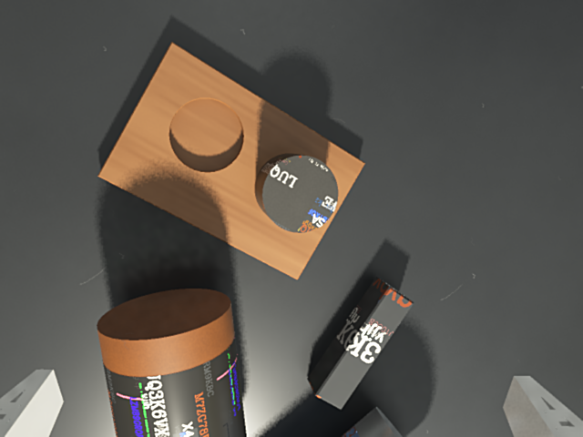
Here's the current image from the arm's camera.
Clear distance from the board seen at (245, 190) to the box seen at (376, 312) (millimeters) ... 39 mm
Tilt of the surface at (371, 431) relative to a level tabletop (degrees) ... 86°
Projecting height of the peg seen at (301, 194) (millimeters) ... 25 mm
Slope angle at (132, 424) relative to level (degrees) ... 37°
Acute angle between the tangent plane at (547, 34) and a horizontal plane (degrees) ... 0°
